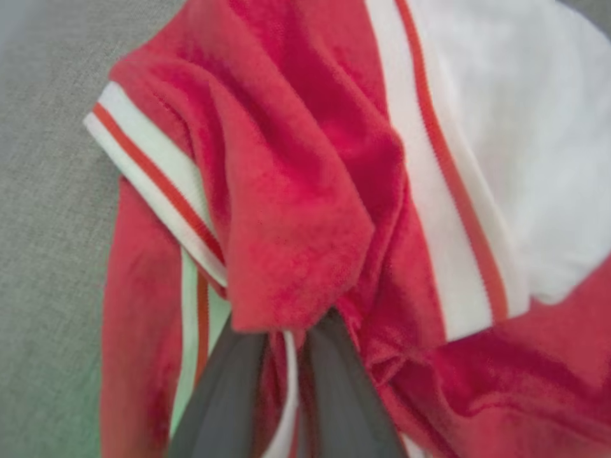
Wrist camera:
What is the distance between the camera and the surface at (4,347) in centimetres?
11.4cm

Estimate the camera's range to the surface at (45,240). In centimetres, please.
12.7cm

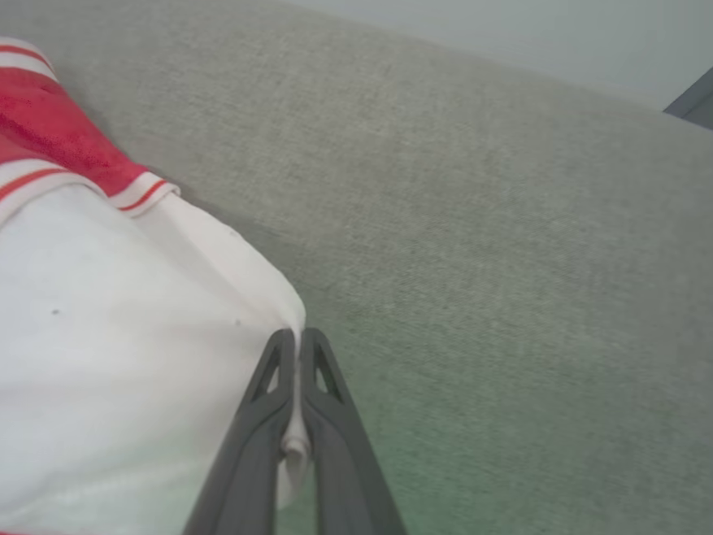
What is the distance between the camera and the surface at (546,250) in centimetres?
18.6cm

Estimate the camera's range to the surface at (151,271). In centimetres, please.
11.6cm

